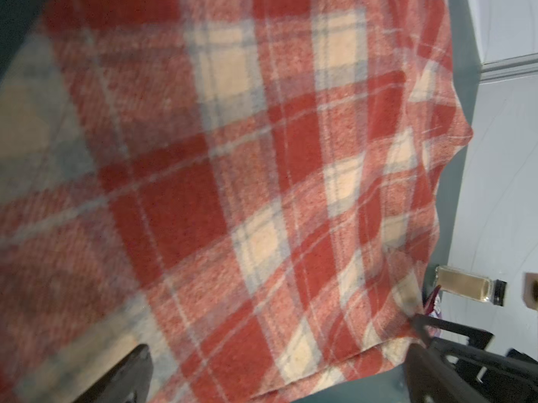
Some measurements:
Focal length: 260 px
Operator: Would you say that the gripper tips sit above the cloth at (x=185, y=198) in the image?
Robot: No.
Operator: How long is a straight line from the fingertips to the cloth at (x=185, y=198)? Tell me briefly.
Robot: It's 2.9 in.
